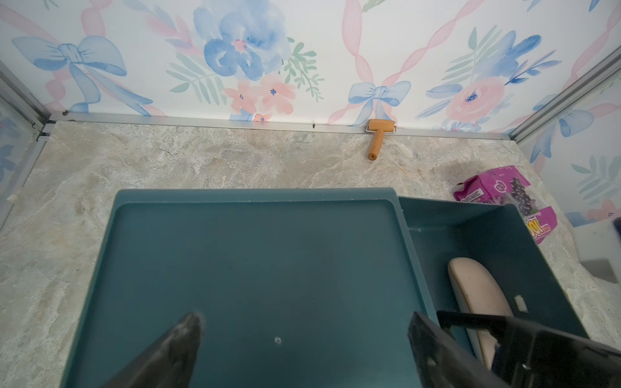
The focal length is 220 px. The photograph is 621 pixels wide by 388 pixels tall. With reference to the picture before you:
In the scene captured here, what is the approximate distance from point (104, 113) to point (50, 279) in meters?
0.29

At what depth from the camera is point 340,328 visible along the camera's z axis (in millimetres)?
129

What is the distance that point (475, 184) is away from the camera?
0.45 m

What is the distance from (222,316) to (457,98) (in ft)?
2.17

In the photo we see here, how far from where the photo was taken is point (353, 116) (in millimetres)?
537

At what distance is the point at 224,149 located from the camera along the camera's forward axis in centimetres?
43.3

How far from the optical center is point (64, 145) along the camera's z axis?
37.7 centimetres

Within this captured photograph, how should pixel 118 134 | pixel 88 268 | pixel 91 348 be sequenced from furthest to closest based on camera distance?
1. pixel 118 134
2. pixel 88 268
3. pixel 91 348

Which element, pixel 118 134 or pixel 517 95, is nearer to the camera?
pixel 118 134

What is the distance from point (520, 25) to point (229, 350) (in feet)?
2.18

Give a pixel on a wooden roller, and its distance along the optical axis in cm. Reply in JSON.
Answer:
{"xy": [378, 137], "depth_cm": 50.4}

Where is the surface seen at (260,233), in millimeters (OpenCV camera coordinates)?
(-30, 23, 145)

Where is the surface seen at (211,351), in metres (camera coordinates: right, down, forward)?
(-0.050, 0.076, 0.114)

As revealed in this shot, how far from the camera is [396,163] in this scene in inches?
19.81

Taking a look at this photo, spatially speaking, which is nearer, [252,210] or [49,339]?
[252,210]

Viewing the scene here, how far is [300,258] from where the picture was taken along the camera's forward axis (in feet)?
0.47

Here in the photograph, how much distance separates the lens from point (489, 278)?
23.6cm

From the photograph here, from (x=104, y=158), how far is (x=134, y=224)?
35.8 centimetres
